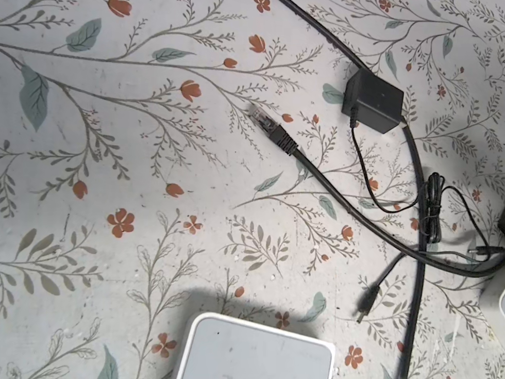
Give the true size of the black power adapter @ 373,100 along its longest axis.
6 centimetres

Could you estimate how far the black power adapter @ 373,100 is from the camera?
31 centimetres

